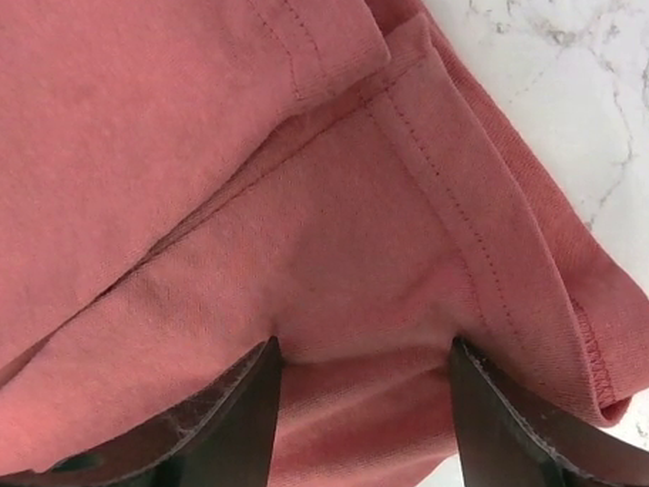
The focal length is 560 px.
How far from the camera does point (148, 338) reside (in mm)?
153

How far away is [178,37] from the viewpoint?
134mm

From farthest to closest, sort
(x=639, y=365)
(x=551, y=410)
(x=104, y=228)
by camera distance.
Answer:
1. (x=104, y=228)
2. (x=639, y=365)
3. (x=551, y=410)

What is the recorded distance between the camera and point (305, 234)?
0.138 metres

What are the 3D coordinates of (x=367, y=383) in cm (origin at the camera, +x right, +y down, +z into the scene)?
(1.1, 3.7, 14.3)

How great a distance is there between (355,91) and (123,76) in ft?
0.184

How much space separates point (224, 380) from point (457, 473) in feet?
0.272

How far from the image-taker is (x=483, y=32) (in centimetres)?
13.0

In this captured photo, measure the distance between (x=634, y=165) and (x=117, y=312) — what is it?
139 millimetres

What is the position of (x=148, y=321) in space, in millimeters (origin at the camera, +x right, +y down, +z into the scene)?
(-47, 21, 152)

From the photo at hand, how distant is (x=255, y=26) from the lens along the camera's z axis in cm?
12.8

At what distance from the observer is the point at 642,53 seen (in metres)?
0.126

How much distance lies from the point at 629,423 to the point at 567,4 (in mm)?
111

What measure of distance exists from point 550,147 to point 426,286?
0.150ft

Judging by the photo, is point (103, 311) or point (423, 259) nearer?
point (423, 259)

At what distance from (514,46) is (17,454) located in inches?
7.21

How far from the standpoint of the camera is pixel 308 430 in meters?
0.152

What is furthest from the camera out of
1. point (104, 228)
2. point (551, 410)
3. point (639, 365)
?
point (104, 228)

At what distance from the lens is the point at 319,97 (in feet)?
0.417

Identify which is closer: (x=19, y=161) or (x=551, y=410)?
(x=551, y=410)

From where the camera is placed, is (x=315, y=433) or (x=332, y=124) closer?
(x=332, y=124)

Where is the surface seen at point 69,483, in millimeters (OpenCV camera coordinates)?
(-28, 26, 61)

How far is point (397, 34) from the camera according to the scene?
12.4 cm
